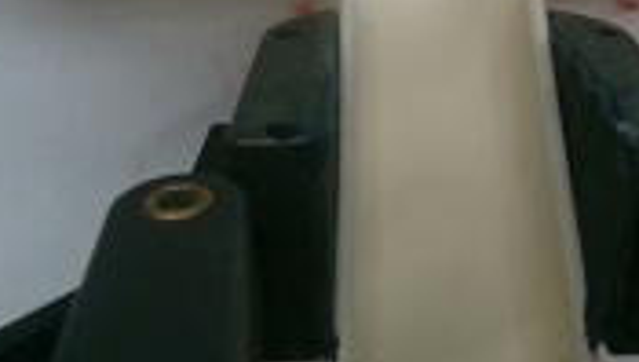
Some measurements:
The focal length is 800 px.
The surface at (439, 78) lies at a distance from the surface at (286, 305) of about 4 cm.
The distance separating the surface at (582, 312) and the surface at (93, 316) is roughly 5 cm.
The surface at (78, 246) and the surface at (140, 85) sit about 3 cm from each other.
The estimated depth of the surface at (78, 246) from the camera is 13 cm.
